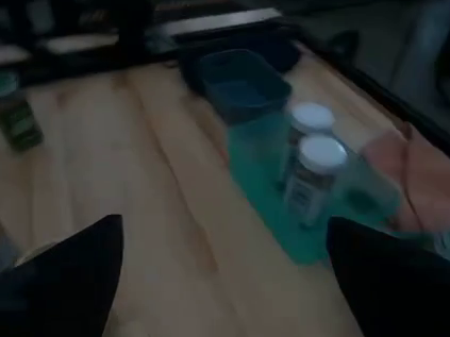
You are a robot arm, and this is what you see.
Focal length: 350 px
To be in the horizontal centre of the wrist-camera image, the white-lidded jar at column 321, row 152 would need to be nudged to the left.
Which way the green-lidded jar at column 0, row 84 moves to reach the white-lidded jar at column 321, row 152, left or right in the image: right.
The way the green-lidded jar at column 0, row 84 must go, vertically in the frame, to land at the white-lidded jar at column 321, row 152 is down.
